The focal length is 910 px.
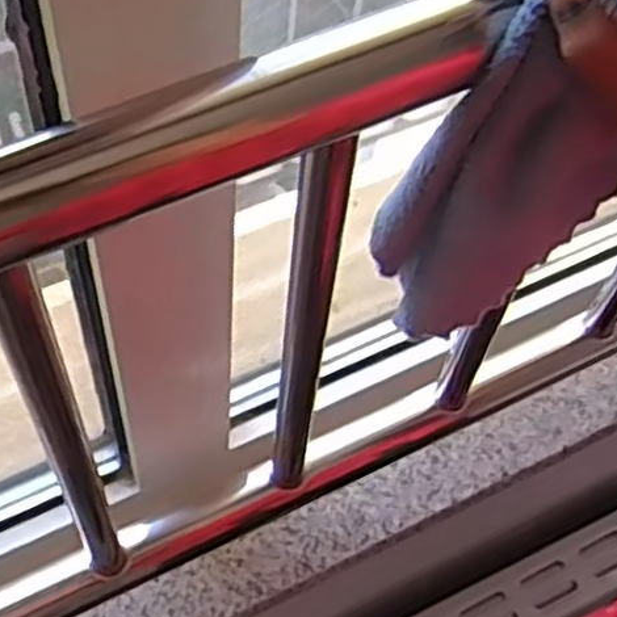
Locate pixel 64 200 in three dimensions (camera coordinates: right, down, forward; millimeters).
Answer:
(-78, -35, 288)

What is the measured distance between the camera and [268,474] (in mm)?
627

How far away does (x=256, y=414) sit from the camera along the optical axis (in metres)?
0.71

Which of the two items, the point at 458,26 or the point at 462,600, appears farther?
the point at 462,600

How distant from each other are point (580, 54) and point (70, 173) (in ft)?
0.55

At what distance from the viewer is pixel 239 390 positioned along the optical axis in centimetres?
72.3

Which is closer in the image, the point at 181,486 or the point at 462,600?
the point at 181,486

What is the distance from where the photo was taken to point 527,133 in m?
0.35

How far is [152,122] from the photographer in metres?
0.29

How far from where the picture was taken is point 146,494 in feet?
2.21

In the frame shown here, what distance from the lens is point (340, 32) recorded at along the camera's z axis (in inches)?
12.52

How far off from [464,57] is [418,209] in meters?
0.07

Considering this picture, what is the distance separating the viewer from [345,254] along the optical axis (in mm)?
738

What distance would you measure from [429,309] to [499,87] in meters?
0.12

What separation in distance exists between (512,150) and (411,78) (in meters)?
0.06

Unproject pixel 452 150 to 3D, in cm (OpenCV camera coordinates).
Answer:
(5.3, -5.9, 35.3)

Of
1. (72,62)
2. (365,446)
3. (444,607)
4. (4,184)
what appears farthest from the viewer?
(444,607)

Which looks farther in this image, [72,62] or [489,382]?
[489,382]

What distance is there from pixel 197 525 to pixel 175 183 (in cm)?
35.8

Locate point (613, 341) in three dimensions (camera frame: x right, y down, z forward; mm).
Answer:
(227, 25, 719)

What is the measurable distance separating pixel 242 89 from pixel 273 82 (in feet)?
0.04

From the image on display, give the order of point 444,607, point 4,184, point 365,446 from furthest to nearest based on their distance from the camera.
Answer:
point 444,607
point 365,446
point 4,184

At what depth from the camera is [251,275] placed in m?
0.70
